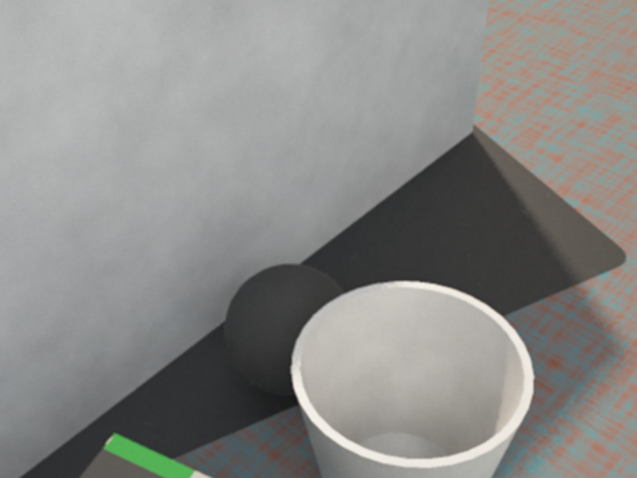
Of the surface at (476, 118) and the surface at (148, 142), the shallower in depth is the surface at (148, 142).
The ball at (274, 322) has a depth from the camera of 394 millimetres.
Along the camera's viewing axis, the cup at (409, 405) is 403 millimetres out.
From the viewpoint of this photo, the surface at (94, 431) is 418 millimetres away.
The distance from the camera to the surface at (293, 80) is 422 millimetres.
